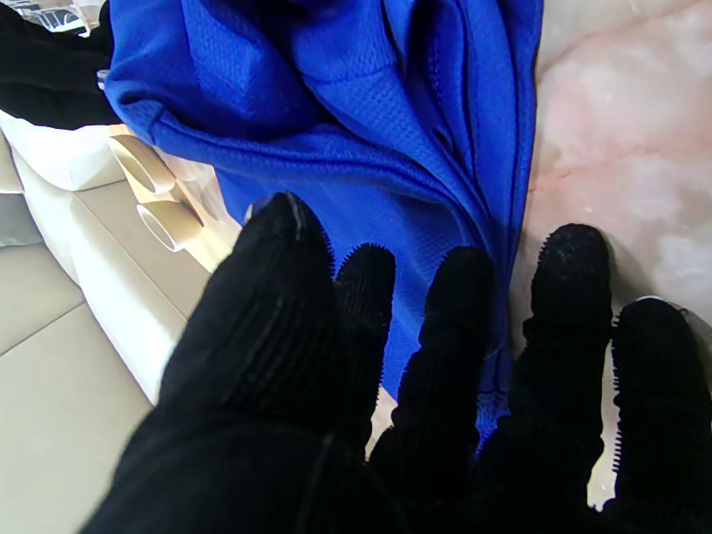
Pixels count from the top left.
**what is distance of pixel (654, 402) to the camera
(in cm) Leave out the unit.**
10.5

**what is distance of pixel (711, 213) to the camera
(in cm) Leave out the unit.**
9.5

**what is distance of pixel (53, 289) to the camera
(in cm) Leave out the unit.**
60.4

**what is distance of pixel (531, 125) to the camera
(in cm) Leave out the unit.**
12.0

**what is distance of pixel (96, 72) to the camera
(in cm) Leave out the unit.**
31.1

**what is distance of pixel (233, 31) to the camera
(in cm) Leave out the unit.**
13.8

